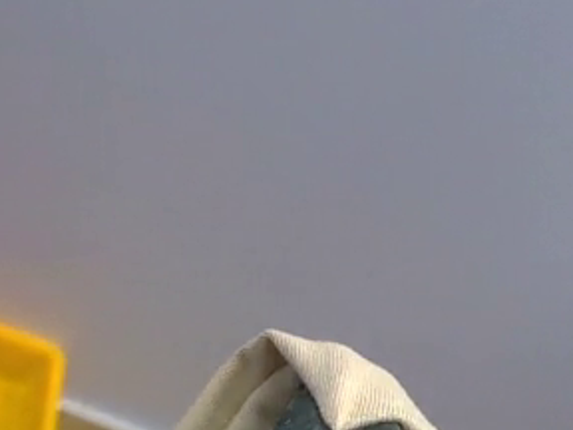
The z-distance from the camera to pixel column 454, row 118 is 68 cm.
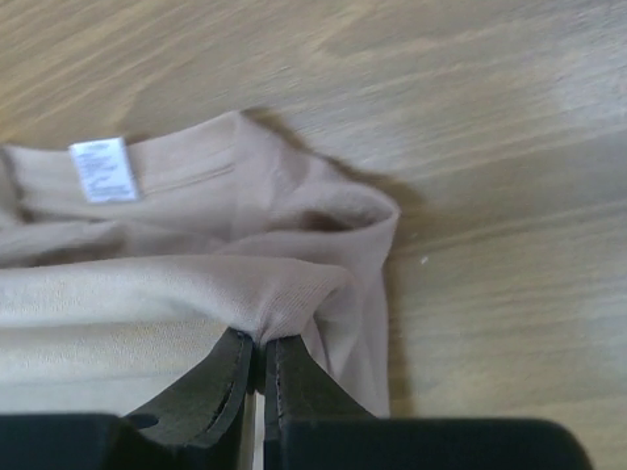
The z-distance from the camera to pixel column 513, row 320 is 21 cm.
